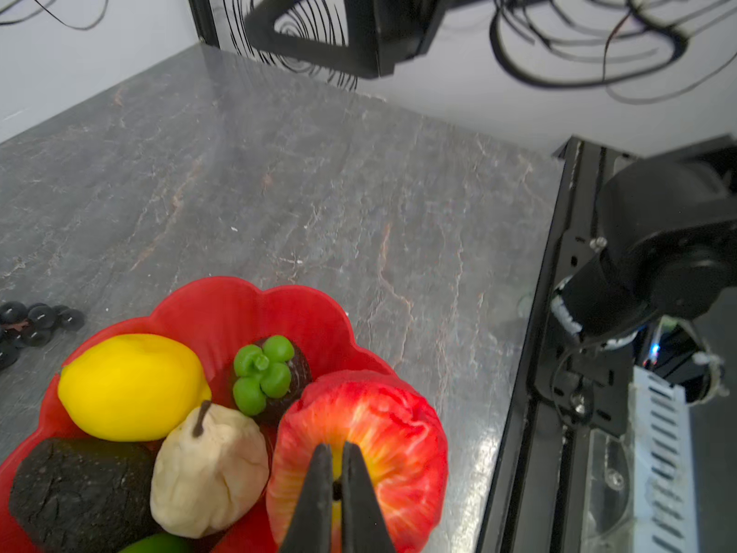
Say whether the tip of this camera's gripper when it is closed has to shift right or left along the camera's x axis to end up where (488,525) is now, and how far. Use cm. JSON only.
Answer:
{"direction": "right", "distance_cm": 9.2}

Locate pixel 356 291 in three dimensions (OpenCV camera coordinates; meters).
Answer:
(-0.014, 0.014, 0.318)

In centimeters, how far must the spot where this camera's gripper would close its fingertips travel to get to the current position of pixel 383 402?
2.0

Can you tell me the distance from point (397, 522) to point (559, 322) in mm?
279

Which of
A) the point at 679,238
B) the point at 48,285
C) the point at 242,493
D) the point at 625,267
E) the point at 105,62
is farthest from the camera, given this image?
the point at 105,62

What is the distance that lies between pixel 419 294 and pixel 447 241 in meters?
0.081

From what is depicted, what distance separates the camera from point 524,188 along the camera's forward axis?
1.421ft

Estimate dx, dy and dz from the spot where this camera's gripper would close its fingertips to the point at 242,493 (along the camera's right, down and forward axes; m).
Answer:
(-0.063, 0.065, 0.075)

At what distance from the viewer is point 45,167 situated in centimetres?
37.2

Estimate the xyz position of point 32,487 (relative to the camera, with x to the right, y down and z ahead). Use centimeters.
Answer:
(-17.9, 10.5, 14.6)

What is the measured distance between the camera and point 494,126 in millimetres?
535

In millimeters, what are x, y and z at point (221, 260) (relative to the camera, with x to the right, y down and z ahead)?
(-160, -16, 321)

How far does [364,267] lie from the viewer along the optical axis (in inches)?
13.21

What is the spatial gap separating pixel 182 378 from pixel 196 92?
0.499 m

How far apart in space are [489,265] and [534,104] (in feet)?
0.967

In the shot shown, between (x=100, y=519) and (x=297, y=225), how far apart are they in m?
0.280

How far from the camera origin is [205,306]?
247mm

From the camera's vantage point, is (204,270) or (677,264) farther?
(204,270)

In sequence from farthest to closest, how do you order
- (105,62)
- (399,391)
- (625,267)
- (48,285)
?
(105,62)
(48,285)
(625,267)
(399,391)

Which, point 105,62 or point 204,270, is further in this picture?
point 105,62

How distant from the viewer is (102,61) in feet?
1.626

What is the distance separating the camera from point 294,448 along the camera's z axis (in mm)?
96

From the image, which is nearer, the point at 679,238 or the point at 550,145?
the point at 679,238

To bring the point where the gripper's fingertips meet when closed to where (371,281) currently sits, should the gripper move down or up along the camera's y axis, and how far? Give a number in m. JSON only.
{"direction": "up", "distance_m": 0.046}

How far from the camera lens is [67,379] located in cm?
17.3

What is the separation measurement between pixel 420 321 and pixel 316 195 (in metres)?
0.200

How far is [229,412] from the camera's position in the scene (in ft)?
0.597
